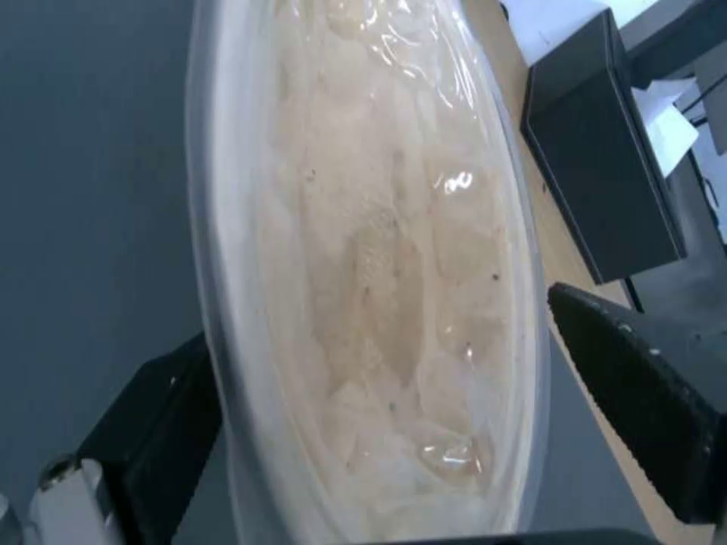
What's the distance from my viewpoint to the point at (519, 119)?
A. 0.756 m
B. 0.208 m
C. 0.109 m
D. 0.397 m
D. 0.397 m
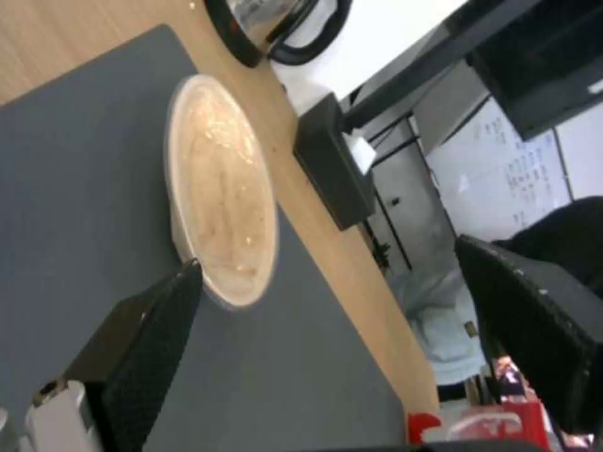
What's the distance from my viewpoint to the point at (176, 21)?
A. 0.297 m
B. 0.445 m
B. 0.445 m
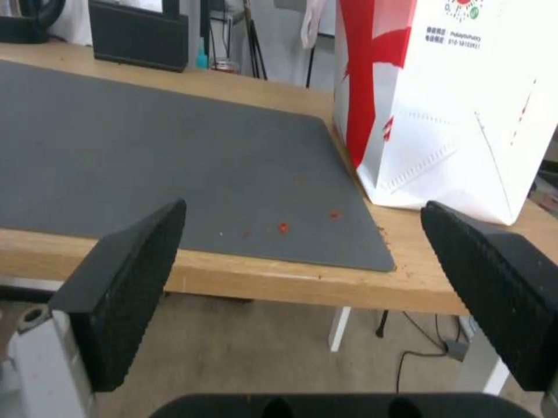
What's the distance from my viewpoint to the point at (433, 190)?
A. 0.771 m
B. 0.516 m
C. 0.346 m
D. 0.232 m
C. 0.346 m
